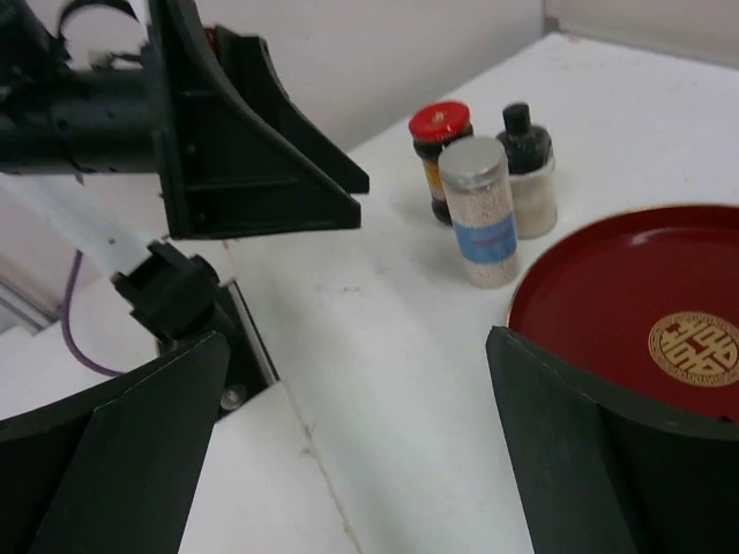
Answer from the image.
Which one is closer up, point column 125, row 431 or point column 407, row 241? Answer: Point column 125, row 431
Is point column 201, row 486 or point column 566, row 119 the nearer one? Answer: Point column 201, row 486
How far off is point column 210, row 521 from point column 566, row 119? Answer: 648mm
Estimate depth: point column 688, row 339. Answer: 374mm
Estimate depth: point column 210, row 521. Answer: 405mm
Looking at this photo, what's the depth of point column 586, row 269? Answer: 452mm
